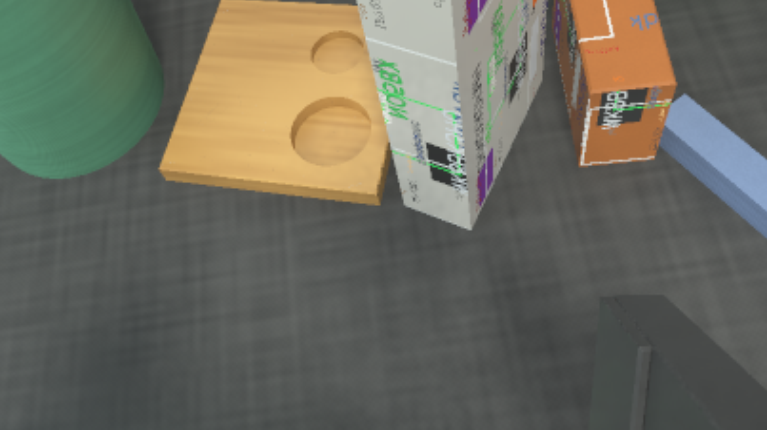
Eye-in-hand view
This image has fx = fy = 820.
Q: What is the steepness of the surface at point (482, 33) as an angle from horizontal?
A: 90 deg
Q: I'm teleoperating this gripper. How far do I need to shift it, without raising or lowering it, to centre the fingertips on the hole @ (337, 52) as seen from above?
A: 5.9 inches
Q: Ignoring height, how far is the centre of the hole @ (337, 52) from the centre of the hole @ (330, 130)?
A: 1.3 inches
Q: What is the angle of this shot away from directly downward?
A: 28 deg
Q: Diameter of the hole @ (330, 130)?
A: 1.1 inches
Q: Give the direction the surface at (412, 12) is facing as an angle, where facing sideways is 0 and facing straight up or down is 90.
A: 0 deg
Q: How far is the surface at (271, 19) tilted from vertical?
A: 90 deg
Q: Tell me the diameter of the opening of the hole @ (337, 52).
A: 0.7 inches
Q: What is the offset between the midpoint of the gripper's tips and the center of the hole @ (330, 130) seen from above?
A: 4.6 inches
